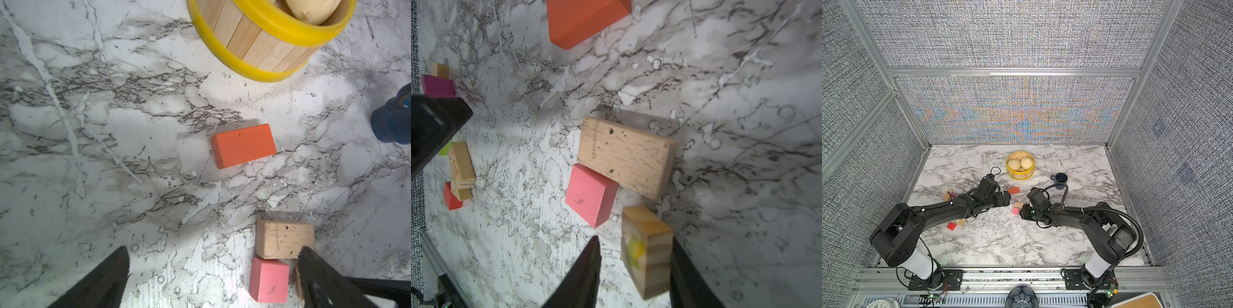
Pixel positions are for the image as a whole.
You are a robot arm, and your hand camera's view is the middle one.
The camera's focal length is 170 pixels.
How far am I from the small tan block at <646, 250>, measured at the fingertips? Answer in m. About 0.021 metres.
